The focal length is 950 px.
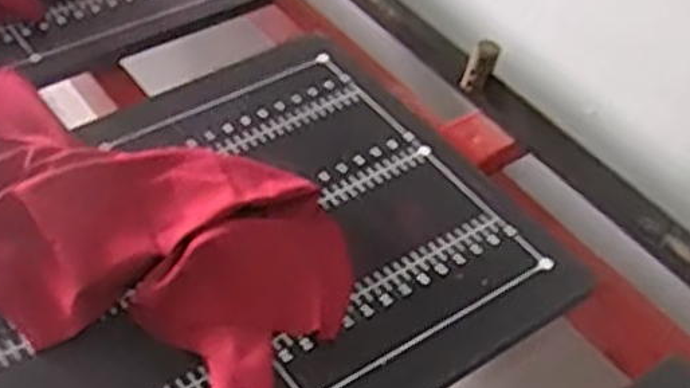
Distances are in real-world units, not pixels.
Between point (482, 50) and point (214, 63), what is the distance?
0.977 ft

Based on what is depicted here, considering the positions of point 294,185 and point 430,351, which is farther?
point 294,185

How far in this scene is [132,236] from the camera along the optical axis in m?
0.747

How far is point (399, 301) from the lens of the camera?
2.588 ft

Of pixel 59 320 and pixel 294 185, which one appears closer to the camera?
pixel 59 320

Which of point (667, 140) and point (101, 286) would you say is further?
point (667, 140)

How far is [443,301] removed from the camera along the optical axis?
79.4 centimetres

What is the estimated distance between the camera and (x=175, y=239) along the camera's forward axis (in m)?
0.760

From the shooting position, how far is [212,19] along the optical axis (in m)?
1.067

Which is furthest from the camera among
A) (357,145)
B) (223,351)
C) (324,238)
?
(357,145)

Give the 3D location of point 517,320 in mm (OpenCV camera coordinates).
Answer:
(141, 103, 792)

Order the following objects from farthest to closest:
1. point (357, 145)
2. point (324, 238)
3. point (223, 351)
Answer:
point (357, 145) > point (324, 238) > point (223, 351)

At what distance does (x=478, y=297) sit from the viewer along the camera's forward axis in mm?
802

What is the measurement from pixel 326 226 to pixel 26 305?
257 millimetres

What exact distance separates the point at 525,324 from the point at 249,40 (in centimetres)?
46.9

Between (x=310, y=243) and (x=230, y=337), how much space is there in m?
0.116

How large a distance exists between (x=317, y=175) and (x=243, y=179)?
8.5cm

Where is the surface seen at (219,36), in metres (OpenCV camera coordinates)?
(-0.140, -0.176, 1.061)

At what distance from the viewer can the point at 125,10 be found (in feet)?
3.396

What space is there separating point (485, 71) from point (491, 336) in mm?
300

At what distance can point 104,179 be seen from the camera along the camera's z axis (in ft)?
2.577

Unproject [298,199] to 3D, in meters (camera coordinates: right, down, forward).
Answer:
(-0.040, 0.005, 0.826)

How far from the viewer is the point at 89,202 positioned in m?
0.759
